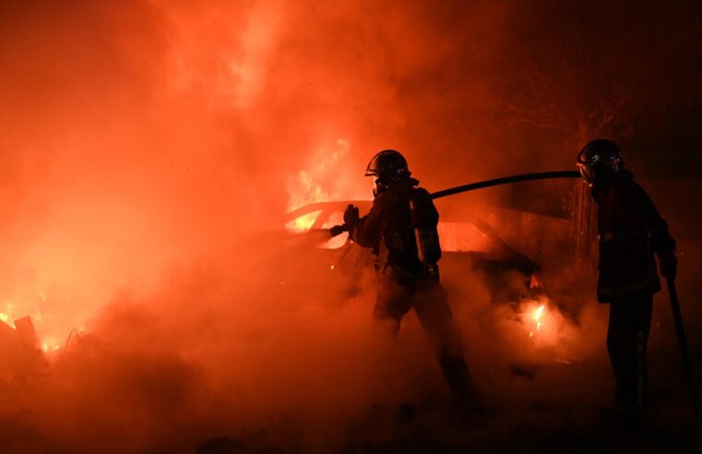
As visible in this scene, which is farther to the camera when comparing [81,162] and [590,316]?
[81,162]

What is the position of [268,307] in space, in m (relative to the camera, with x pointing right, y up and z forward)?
(-0.93, -0.91, 5.82)

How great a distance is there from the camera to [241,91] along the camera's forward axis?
890 cm

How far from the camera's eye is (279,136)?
9.84 meters

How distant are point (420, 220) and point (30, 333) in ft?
12.0

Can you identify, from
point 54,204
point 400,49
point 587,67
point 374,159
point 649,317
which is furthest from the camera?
point 400,49

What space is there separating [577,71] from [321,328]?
260 inches

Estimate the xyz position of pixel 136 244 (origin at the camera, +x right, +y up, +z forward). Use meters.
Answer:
(-3.15, -0.26, 7.57)

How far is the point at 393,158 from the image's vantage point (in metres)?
4.23

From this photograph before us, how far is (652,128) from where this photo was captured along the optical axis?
1322 centimetres

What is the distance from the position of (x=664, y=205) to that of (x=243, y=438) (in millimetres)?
9824

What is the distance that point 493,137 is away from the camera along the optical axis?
52.4 feet

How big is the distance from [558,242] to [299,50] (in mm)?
5964

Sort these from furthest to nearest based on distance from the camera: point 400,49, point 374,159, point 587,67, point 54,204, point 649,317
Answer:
point 400,49 > point 587,67 > point 54,204 > point 374,159 > point 649,317

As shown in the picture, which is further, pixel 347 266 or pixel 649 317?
pixel 347 266

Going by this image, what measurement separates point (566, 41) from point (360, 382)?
735 cm

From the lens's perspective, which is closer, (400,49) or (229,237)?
(229,237)

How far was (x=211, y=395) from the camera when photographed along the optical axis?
4180 mm

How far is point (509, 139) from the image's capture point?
15.9 m

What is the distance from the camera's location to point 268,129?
9531mm

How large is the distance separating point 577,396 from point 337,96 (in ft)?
26.3

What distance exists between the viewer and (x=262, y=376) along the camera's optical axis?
455cm

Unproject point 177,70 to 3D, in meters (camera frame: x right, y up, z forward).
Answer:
(-2.69, 2.42, 7.98)
